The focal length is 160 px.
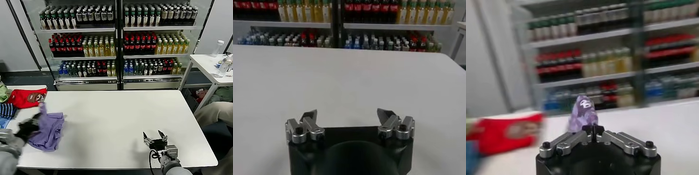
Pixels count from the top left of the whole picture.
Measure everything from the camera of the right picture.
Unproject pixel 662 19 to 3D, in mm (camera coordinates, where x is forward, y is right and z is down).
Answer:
(1288, 663, -562)

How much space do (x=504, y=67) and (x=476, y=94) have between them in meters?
0.59

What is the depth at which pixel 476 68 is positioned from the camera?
6.757 feet

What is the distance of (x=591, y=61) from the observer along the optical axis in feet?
4.57

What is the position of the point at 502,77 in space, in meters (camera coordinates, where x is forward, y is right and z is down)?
(2.110, -1.082, -0.131)

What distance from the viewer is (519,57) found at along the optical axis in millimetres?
2018

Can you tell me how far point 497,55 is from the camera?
201.5cm

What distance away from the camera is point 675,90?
1427 millimetres

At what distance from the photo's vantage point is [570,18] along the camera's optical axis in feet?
4.32

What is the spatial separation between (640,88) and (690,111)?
2.633 ft

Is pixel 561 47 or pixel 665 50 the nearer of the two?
pixel 665 50

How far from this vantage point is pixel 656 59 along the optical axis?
54.42 inches

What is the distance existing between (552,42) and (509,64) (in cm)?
102.6

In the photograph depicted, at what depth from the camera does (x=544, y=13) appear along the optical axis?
1.57 m

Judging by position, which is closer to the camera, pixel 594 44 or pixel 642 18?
pixel 642 18

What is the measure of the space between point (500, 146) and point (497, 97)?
193.0 cm
